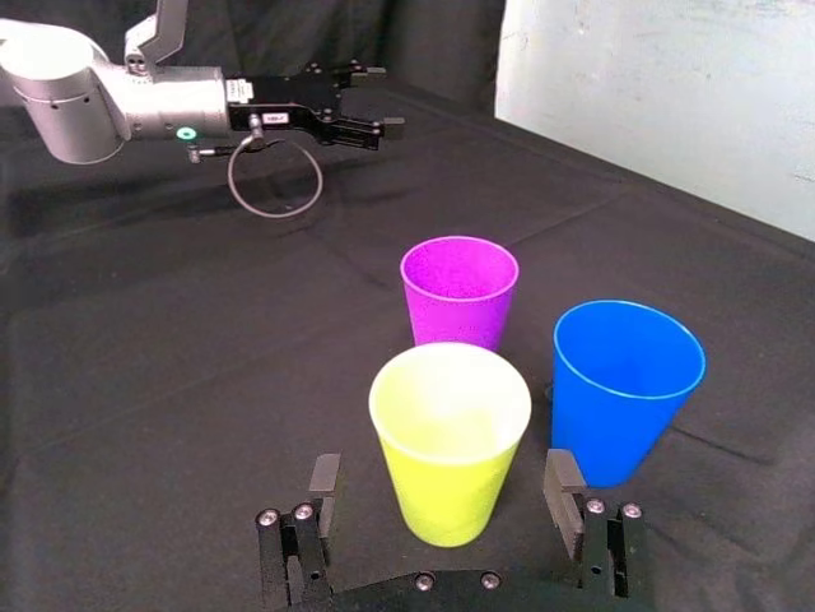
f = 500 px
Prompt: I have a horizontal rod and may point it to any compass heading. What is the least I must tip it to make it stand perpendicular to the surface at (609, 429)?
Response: About 9 deg

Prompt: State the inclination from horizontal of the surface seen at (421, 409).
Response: About 76 deg

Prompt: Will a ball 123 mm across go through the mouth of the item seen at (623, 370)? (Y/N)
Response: N

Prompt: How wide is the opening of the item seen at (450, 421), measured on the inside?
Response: About 57 mm

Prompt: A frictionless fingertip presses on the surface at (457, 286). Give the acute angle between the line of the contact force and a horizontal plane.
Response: About 6 deg

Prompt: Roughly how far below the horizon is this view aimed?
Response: About 38 deg

